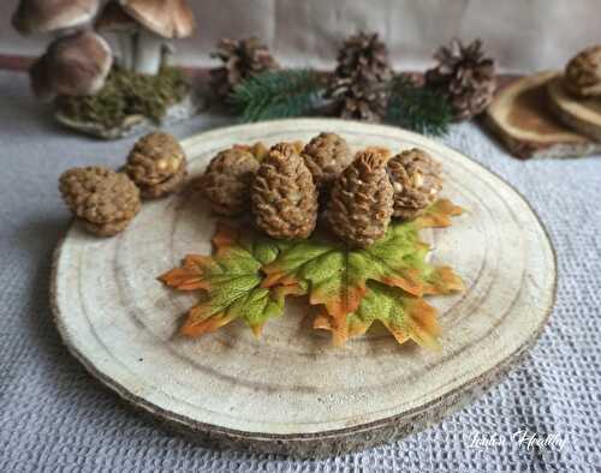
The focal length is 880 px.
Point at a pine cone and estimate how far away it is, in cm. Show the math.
Pixel: (285, 195)
Edges: (279, 143), (289, 239)
Size in the image = √((289 − 279)² + (239 − 143)²) = 97 px
Real size ≈ 5.8 cm
Distance from the camera = focal length × real size ÷ size in the image = 880 × 5.8 ÷ 97 = 52.6 cm
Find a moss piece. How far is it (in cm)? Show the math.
Pixel: (128, 97)
Edges: (60, 112), (189, 83)
Size in the image = √((189 − 60)² + (112 − 83)²) = 132 px
Real size ≈ 10.7 cm
Distance from the camera = focal length × real size ÷ size in the image = 880 × 10.7 ÷ 132 = 71.3 cm
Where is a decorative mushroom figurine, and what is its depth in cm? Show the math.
Pixel: (72, 66)
Edges: (31, 87), (109, 48)
Size in the image = √((109 − 31)² + (87 − 48)²) = 87 px
Real size ≈ 6.6 cm
Distance from the camera = focal length × real size ÷ size in the image = 880 × 6.6 ÷ 87 = 66.8 cm
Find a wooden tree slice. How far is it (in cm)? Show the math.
Pixel: (293, 353)
Edges: (63, 335), (553, 295)
Size in the image = √((553 − 63)² + (335 − 295)²) = 492 px
Real size ≈ 27.9 cm
Distance from the camera = focal length × real size ÷ size in the image = 880 × 27.9 ÷ 492 = 49.9 cm
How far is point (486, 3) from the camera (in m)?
0.845
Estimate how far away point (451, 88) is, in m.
0.731
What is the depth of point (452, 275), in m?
0.528
